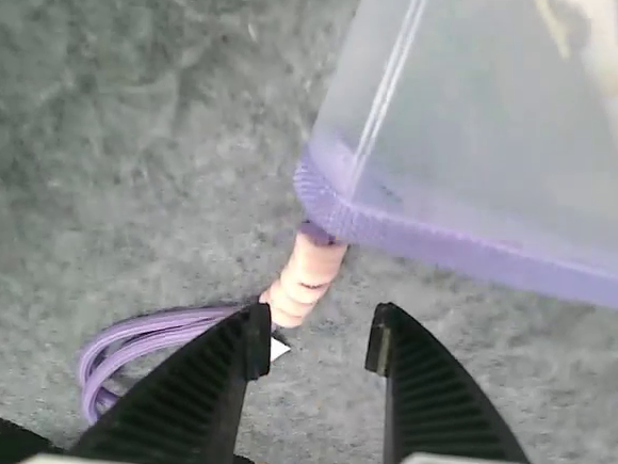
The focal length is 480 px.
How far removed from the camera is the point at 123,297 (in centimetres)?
17.0

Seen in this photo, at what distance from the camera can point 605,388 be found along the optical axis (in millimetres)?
186

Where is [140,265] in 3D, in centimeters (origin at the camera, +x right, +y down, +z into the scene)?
(-5.7, 1.1, 16.2)

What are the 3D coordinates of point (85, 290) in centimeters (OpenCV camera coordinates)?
(-7.8, 2.1, 16.9)

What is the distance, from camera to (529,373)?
18.3cm

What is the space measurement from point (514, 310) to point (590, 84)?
7.7 centimetres

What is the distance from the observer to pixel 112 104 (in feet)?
0.432

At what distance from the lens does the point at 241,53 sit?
0.405 feet

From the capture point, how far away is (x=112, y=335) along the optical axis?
0.583 ft

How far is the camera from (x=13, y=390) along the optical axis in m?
0.202

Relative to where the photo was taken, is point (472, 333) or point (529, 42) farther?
point (472, 333)

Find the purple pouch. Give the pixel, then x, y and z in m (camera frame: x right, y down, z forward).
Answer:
(493,124), at (0.050, -0.029, 0.131)

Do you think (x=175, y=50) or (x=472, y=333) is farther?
(x=472, y=333)

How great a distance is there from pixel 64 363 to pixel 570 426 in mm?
208

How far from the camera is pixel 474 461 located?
77 mm

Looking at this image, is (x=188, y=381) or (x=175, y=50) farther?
(x=175, y=50)

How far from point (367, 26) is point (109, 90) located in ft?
0.228

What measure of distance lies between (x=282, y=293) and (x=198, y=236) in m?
0.033
